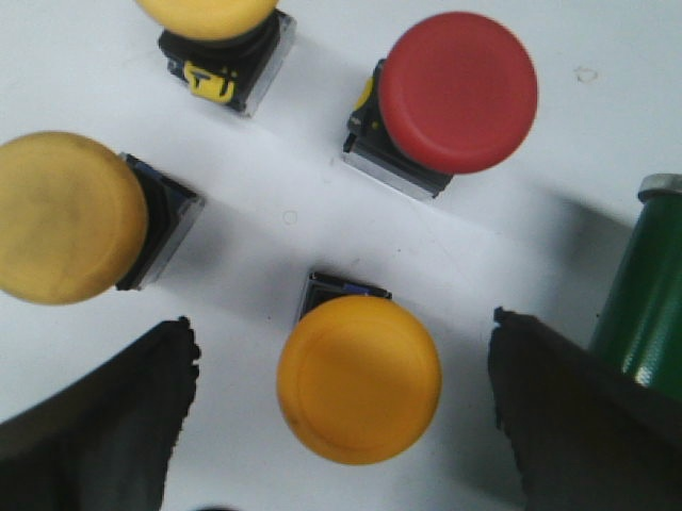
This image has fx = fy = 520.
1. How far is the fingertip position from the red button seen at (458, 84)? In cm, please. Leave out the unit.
7.5
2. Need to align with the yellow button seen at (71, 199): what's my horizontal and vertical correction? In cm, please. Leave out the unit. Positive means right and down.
(-5.8, -3.8)
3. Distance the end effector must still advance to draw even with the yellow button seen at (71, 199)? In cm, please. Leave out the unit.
1.4
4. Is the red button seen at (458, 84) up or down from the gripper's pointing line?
up
